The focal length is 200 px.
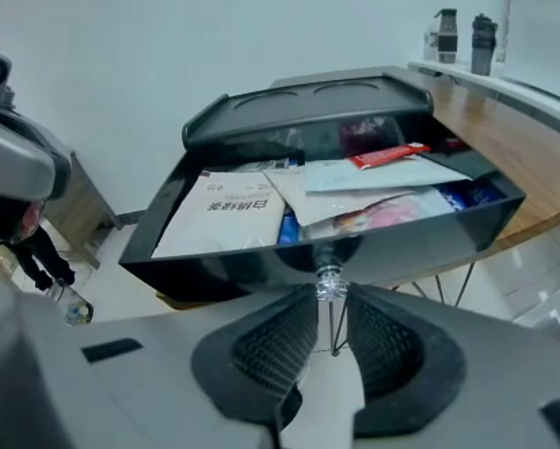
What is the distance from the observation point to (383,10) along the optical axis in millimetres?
518

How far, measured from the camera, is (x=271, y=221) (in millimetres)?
141

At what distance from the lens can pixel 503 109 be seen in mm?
228

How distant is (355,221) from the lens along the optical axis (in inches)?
4.90

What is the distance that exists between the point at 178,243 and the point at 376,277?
0.14 meters

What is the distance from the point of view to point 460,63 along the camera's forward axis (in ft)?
1.58

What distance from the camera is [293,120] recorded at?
16.9 centimetres

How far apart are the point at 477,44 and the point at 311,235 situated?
79.8cm

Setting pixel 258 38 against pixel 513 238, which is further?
pixel 258 38

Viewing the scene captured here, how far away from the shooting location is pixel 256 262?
12.3cm

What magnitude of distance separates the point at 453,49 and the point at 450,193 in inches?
38.57

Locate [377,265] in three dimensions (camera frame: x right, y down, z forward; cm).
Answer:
(5.8, 2.6, 11.6)

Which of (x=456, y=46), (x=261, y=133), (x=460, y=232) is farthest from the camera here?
(x=456, y=46)

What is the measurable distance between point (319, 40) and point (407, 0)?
1.530 feet

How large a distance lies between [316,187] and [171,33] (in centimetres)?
115.5

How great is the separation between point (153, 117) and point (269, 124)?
3.960ft

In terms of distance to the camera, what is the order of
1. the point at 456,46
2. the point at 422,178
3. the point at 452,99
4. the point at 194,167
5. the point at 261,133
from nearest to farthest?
1. the point at 422,178
2. the point at 261,133
3. the point at 194,167
4. the point at 452,99
5. the point at 456,46

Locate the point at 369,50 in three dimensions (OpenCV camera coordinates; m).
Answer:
(0.376, -0.795, 0.670)

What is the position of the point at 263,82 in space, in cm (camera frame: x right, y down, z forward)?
(-10.8, -66.7, 84.9)

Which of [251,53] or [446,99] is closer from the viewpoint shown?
[446,99]

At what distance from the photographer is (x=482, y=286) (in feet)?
2.00

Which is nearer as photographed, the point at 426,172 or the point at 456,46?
the point at 426,172

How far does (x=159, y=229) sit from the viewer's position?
154 millimetres
